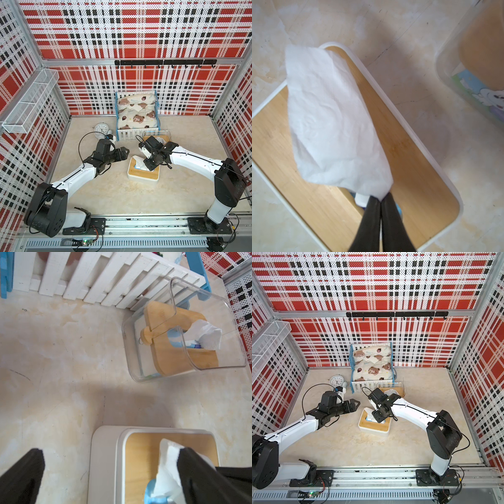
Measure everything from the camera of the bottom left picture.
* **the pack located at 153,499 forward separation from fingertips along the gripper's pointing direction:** 2.9 centimeters
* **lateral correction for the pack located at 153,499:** Right 4.5 centimeters
